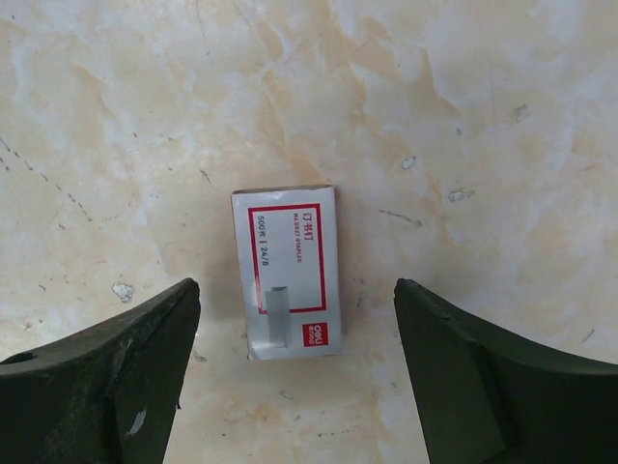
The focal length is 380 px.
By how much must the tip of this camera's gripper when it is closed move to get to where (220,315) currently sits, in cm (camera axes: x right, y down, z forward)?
(-3.4, 1.5, 1.4)

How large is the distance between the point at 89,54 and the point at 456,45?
5.38 inches

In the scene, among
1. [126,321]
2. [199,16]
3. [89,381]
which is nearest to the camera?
[89,381]

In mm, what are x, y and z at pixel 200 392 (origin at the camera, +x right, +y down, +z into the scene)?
(-50, 72, 172)

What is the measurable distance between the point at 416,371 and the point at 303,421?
0.262 feet

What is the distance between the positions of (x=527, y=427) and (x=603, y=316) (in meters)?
0.140

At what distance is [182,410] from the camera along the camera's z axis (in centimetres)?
17.4

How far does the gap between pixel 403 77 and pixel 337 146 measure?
3.5 centimetres

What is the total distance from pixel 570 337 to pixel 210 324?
6.33 inches

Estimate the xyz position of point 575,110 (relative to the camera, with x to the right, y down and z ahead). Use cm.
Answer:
(10.4, -4.9, 14.7)

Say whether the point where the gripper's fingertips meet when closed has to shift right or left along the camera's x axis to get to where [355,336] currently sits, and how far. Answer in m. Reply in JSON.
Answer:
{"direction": "right", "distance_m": 0.024}

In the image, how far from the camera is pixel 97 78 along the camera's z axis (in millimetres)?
140

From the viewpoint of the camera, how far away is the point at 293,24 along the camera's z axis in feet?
0.452

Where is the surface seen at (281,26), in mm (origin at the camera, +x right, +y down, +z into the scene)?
(-10, -76, 138)

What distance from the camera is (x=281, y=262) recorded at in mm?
145

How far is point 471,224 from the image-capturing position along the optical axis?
0.156 meters

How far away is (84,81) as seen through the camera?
5.53 inches

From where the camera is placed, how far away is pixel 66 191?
150 mm

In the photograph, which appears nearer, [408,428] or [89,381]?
[89,381]

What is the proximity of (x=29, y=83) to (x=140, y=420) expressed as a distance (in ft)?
0.425

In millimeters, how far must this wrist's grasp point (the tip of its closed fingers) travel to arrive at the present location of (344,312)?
28

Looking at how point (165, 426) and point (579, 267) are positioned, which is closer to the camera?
point (165, 426)

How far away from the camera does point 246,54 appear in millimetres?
140

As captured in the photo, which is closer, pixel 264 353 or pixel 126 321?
pixel 126 321

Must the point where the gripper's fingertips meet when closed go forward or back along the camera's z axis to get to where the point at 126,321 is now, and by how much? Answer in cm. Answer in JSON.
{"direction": "back", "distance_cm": 5.2}

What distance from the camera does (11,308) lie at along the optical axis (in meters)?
0.161

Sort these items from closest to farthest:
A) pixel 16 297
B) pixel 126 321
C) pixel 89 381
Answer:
1. pixel 89 381
2. pixel 126 321
3. pixel 16 297
